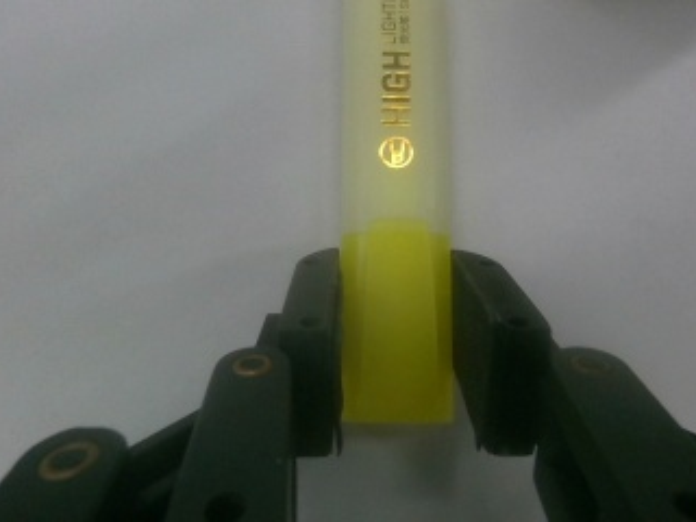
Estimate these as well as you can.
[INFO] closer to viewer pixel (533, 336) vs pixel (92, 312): pixel (533, 336)
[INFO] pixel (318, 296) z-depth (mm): 79
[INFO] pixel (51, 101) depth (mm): 119
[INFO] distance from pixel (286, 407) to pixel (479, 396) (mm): 33
